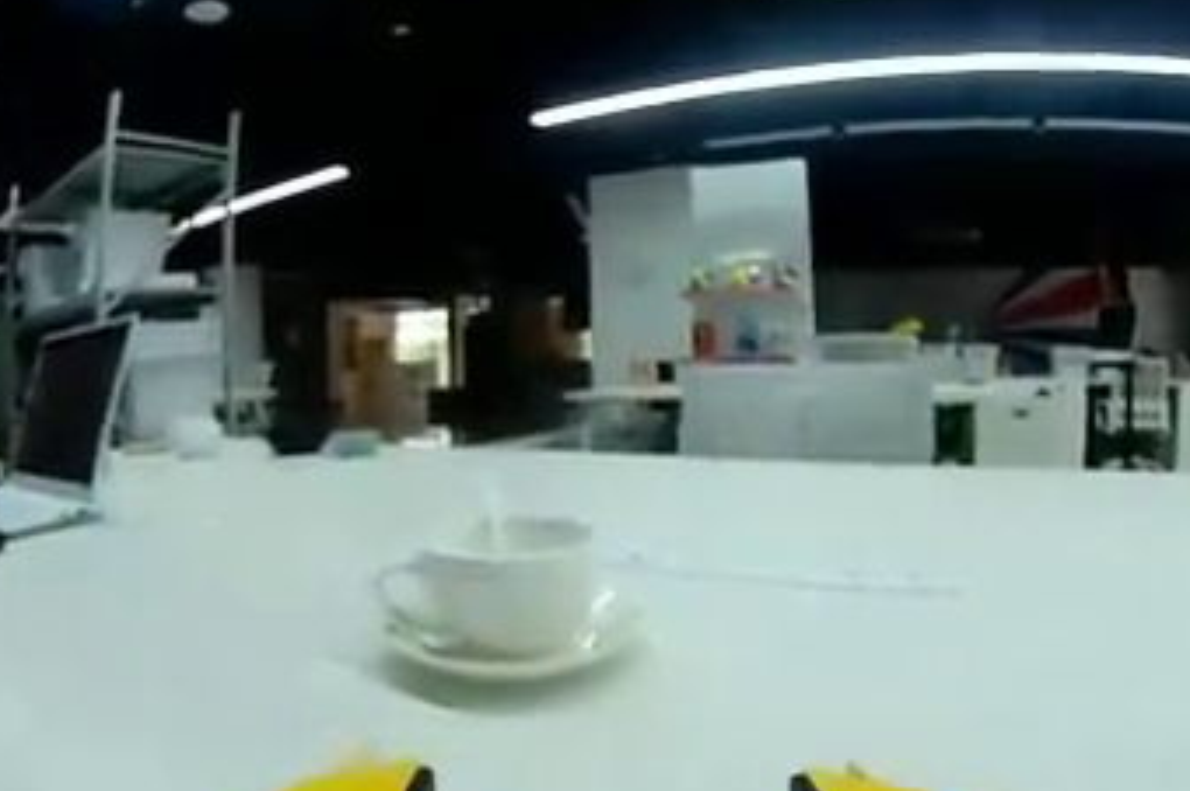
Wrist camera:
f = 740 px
- To pick up the cup at (x=509, y=589), how wide is it across? Roughly is fine. Tell me briefly.
- Roughly 5 in.
- What's the depth of the saucer at (x=610, y=631) in this frame? Roughly is fine. Tell me briefly.
- Roughly 16 in.
- The cup at (x=509, y=589) and the laptop at (x=75, y=390): which one is nearer to the camera? Answer in a sentence.
- It's the cup.
